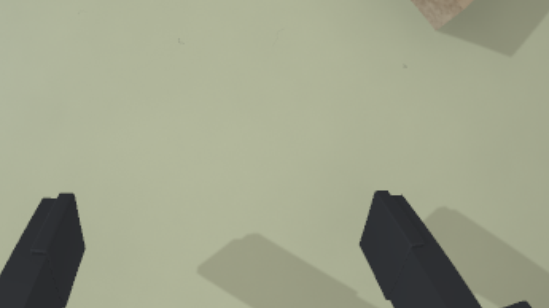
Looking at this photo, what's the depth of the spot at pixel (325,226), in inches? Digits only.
5.5

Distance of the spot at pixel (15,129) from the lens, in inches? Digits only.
5.2

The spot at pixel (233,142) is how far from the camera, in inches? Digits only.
5.4

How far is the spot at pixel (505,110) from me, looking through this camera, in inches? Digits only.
5.6

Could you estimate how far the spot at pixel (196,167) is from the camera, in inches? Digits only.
5.4

